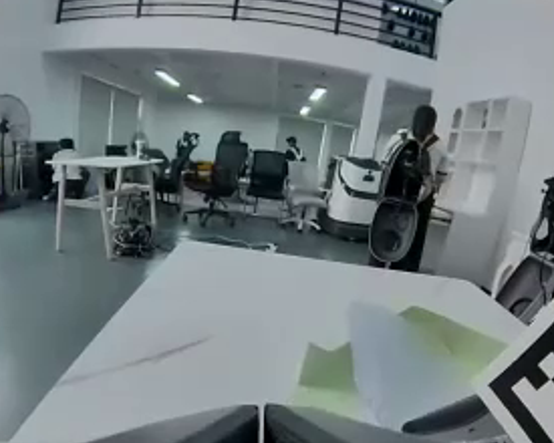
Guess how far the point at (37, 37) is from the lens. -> around 4.40 meters
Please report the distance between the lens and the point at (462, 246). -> around 3.13 meters
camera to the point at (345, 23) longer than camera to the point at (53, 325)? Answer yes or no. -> yes
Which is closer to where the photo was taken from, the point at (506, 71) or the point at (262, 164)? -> the point at (506, 71)
